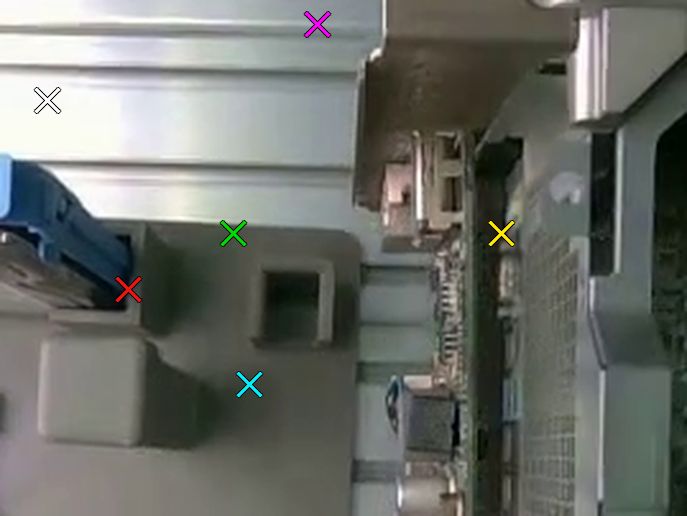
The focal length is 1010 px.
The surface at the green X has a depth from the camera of 41 cm.
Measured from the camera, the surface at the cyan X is 40 cm away.
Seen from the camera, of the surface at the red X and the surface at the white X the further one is the surface at the white X.
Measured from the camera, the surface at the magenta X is 43 cm away.
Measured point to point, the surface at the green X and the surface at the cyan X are 6 cm apart.
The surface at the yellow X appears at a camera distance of 40 cm.
